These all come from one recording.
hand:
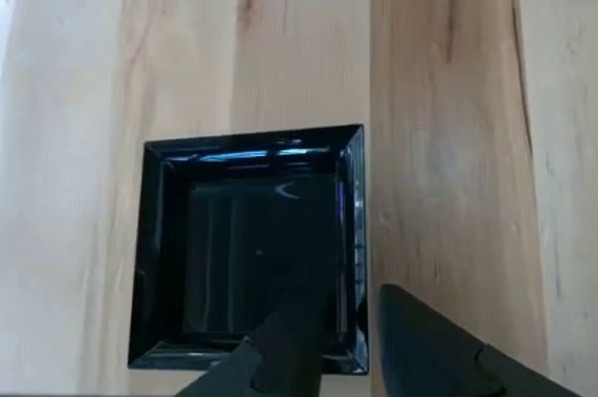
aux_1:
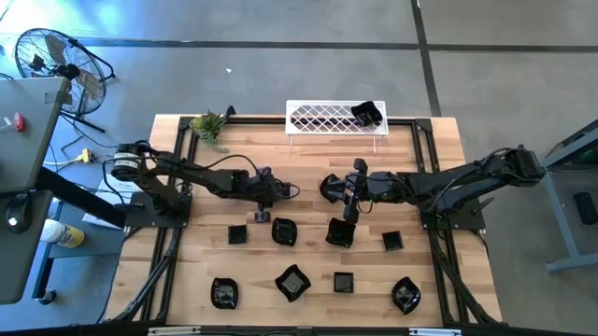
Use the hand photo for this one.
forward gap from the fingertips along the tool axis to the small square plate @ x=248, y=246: 1.6 cm
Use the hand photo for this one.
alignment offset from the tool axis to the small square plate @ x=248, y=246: left 2.8 cm, up 1.0 cm
